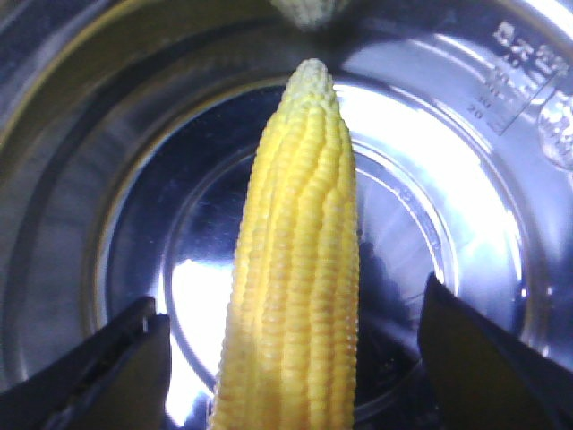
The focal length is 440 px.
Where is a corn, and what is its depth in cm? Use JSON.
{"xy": [295, 278], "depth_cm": 15.3}
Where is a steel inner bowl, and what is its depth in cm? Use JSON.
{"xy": [90, 179], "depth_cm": 18.2}
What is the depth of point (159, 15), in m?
0.159
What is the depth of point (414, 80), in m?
0.194
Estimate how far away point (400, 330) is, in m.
0.192
